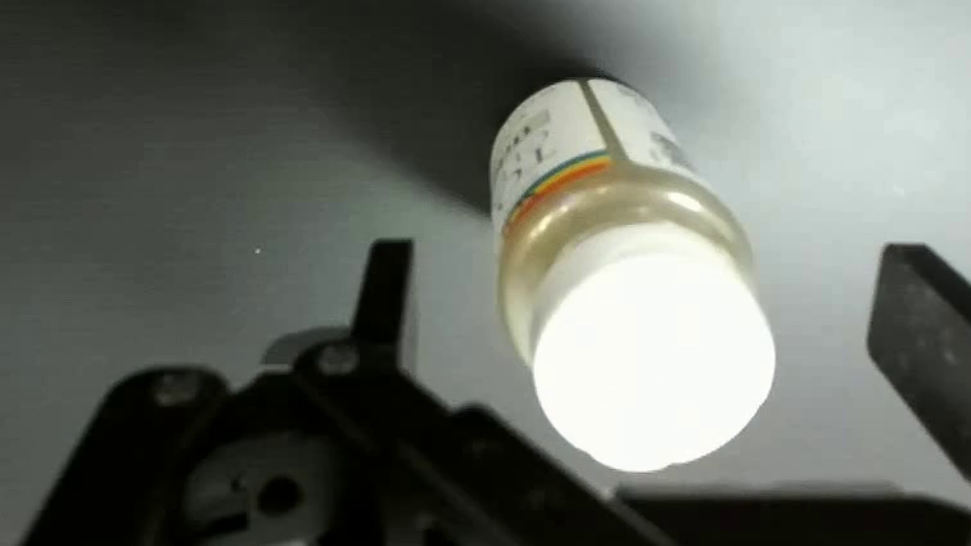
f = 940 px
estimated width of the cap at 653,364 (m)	0.040
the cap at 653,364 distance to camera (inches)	6.3
